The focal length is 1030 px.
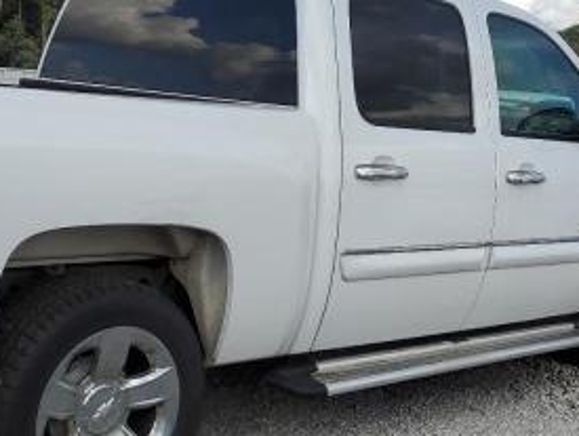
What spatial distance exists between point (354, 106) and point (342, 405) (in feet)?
5.47

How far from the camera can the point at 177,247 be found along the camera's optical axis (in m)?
3.50

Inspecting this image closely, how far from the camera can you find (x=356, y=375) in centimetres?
400

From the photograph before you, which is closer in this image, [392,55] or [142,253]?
[142,253]

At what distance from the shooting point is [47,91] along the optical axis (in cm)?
295

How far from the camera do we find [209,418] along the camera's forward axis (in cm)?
455

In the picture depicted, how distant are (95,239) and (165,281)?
0.45m

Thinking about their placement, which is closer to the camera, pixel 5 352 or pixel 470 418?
pixel 5 352

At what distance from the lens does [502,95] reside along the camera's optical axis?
4676 mm

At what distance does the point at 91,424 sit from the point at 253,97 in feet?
4.62

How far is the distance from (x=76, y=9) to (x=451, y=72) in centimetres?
171

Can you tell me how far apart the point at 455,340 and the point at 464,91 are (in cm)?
109

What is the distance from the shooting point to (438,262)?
428 centimetres

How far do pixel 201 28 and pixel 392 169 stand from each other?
0.96 meters

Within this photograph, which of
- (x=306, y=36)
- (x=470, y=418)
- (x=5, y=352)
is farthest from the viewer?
(x=470, y=418)

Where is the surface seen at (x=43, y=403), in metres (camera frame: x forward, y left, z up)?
(3.07, 0.75, -0.56)

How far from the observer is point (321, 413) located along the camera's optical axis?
188 inches

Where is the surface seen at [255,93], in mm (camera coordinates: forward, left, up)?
(3941, 131, 467)

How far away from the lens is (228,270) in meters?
3.49

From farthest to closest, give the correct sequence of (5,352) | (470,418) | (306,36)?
(470,418) > (306,36) > (5,352)

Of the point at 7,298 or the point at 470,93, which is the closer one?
the point at 7,298

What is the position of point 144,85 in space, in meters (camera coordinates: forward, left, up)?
(4.32, 0.61, 0.56)

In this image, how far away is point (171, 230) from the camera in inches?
135
